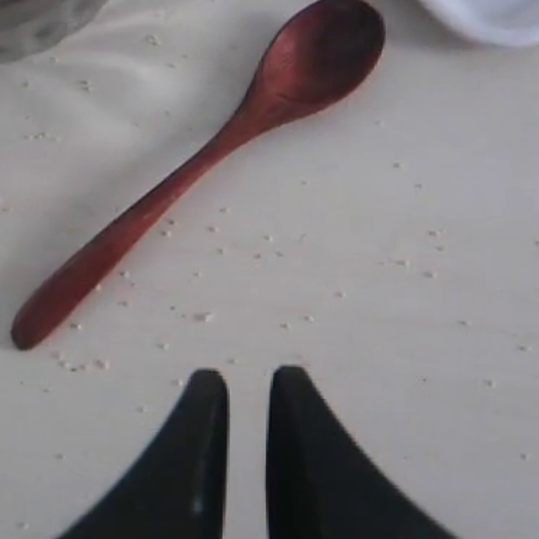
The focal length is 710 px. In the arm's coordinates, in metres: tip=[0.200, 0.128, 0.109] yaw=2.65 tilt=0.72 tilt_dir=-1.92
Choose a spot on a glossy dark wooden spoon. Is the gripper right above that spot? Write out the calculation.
Glossy dark wooden spoon: pixel (327, 49)
Going straight down, the gripper lands at: (284, 458)
Error right in the image ≈ 0.018 m
Error up in the image ≈ 0.151 m
Image right, in the arm's axes = (cos(yaw), sin(yaw)) = (cos(2.65), sin(2.65)) = (-0.882, 0.472)
Image up, in the arm's axes = (-sin(yaw), cos(yaw)) = (-0.472, -0.882)
Move = error right × image right + error up × image up = 0.018 × (-0.882, 0.472) + 0.151 × (-0.472, -0.882) = (-0.087, -0.125) m
Goal = tip + move = (0.200, 0.128) + (-0.087, -0.125) = (0.113, 0.003) m
Distance to move = √((-0.087)² + (-0.125)²) = 0.152 m
Lined up (within 0.02 m)? 0.152 ≥ 0.02, so no
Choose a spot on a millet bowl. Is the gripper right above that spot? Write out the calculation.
Millet bowl: pixel (20, 22)
Going straight down, the gripper lands at: (284, 458)
Error right in the image ≈ -0.085 m
Error up in the image ≈ 0.136 m
Image right, in the arm's axes = (cos(yaw), sin(yaw)) = (cos(2.65), sin(2.65)) = (-0.882, 0.472)
Image up, in the arm's axes = (-sin(yaw), cos(yaw)) = (-0.472, -0.882)
Move = error right × image right + error up × image up = -0.085 × (-0.882, 0.472) + 0.136 × (-0.472, -0.882) = (0.011, -0.160) m
Goal = tip + move = (0.200, 0.128) + (0.011, -0.160) = (0.211, -0.032) m
Distance to move = √(0.011² + (-0.160)²) = 0.160 m
Lined up (within 0.02 m)? 0.160 ≥ 0.02, so no
